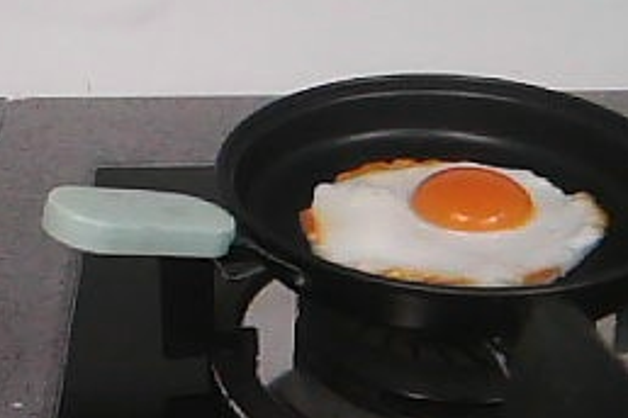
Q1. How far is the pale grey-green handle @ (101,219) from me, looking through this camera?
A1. 0.354 m

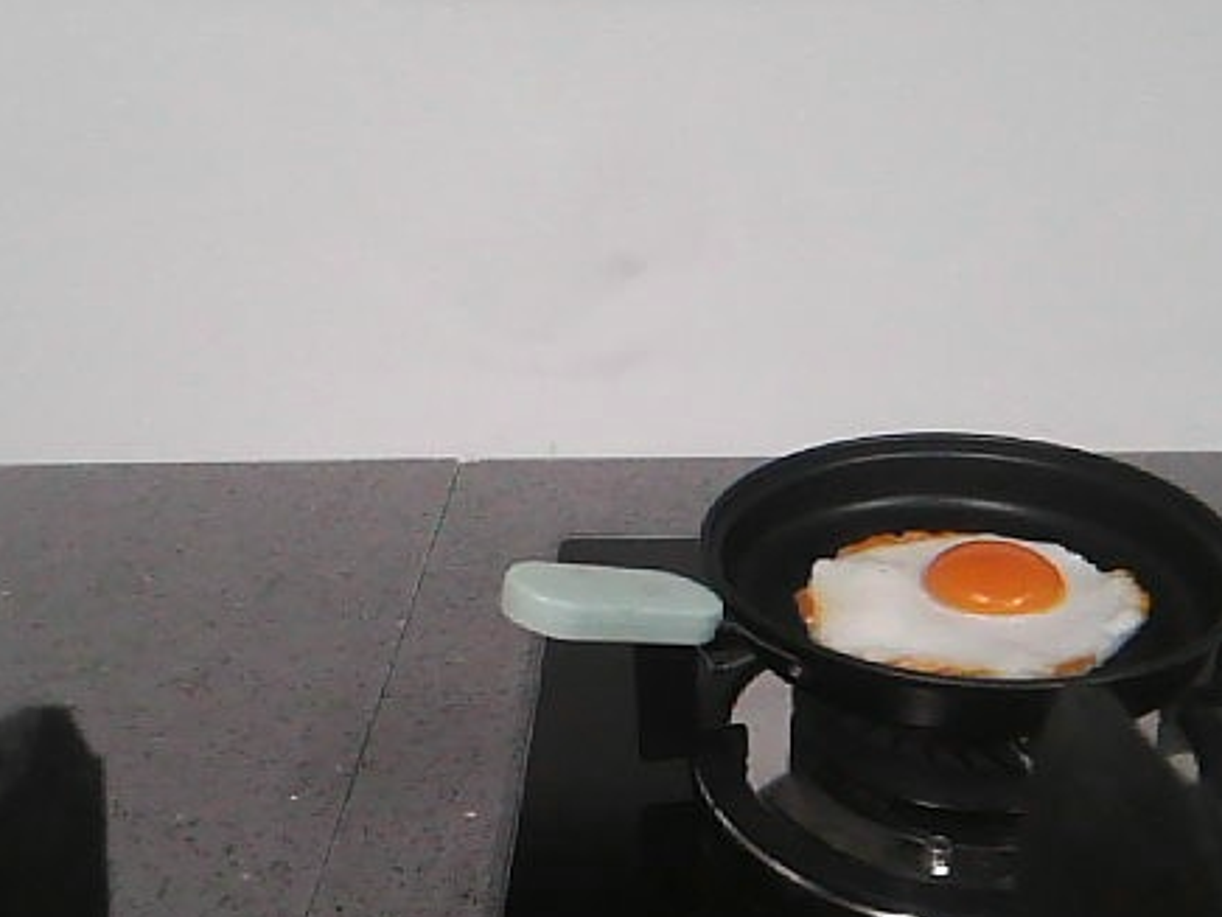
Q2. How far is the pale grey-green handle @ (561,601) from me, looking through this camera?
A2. 0.354 m

